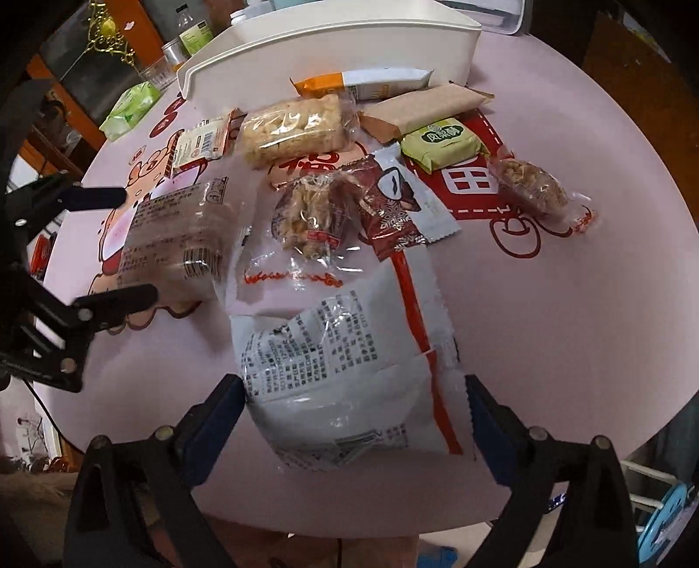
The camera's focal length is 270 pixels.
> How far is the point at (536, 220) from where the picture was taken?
Estimated at 6 in.
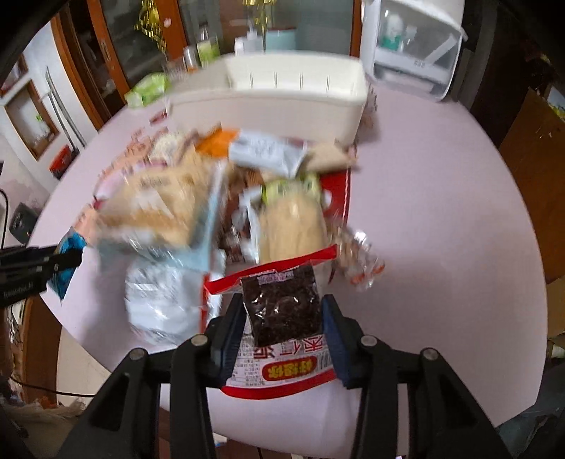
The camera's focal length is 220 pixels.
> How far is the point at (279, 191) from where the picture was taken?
Estimated at 9 in.
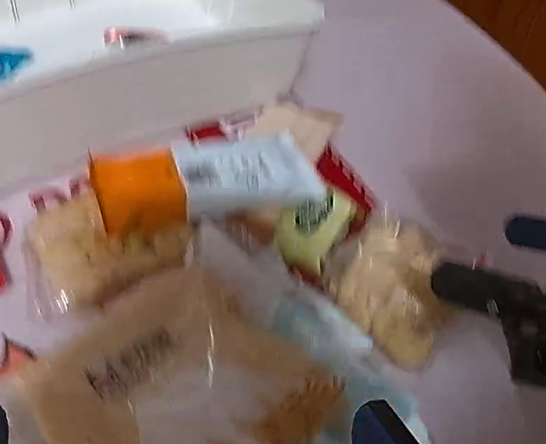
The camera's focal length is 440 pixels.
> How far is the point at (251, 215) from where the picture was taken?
Estimated at 10 in.
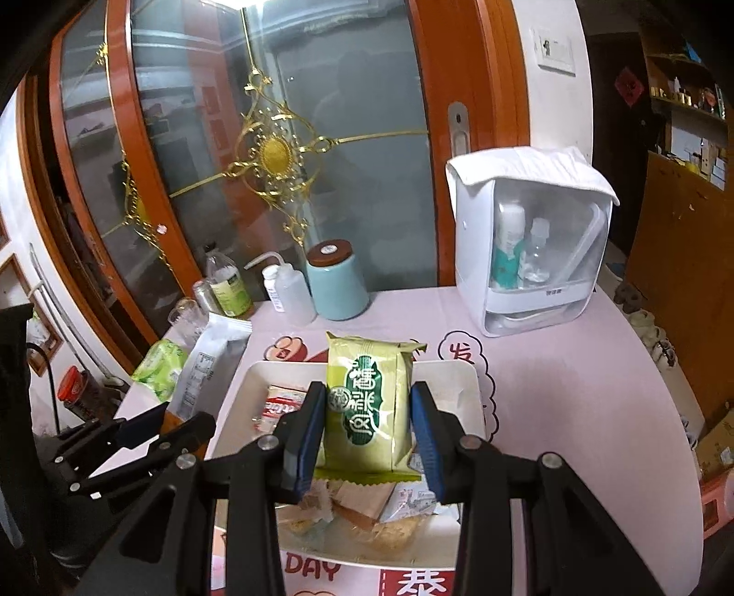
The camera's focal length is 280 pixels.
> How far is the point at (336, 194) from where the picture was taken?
Estimated at 20 in.
